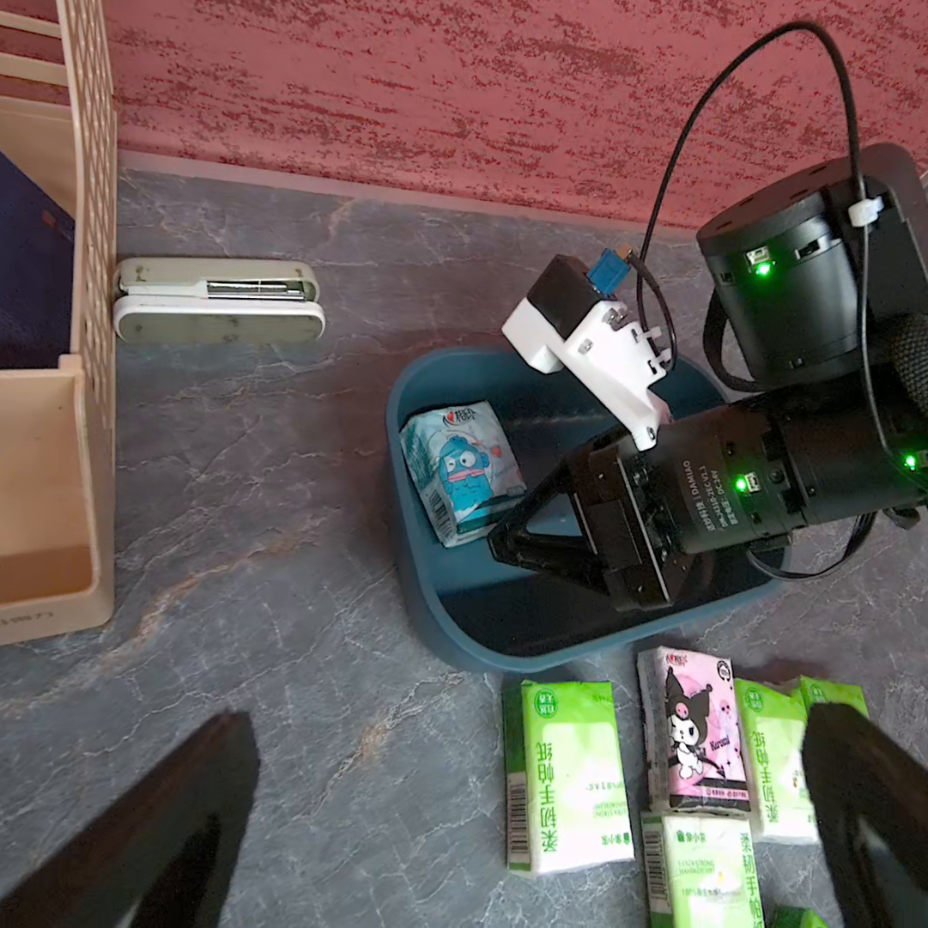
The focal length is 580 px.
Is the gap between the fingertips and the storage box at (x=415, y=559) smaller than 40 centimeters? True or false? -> True.
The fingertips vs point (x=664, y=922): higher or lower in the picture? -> Higher.
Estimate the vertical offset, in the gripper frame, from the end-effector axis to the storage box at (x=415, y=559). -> 8.2 centimeters down.
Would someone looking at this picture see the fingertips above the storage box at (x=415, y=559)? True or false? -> False.
